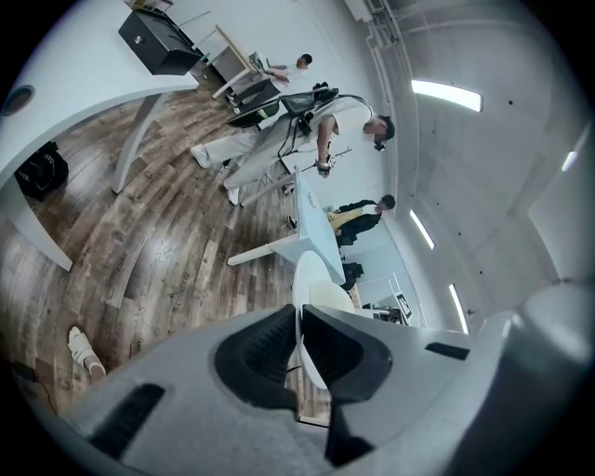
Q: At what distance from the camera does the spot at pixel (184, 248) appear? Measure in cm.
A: From where the picture was taken, the spot at pixel (184, 248) is about 81.2 centimetres away.
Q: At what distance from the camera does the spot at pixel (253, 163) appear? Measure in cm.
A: From where the picture was taken, the spot at pixel (253, 163) is about 110.1 centimetres away.
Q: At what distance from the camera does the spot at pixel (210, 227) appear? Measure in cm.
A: From where the picture was taken, the spot at pixel (210, 227) is about 106.7 centimetres away.
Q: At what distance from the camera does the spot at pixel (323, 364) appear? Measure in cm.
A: From where the picture was taken, the spot at pixel (323, 364) is about 8.1 centimetres away.
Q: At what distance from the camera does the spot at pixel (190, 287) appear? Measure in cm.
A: From where the picture was taken, the spot at pixel (190, 287) is about 76.3 centimetres away.
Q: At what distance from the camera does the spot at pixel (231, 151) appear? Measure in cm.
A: From where the picture was taken, the spot at pixel (231, 151) is about 105.7 centimetres away.
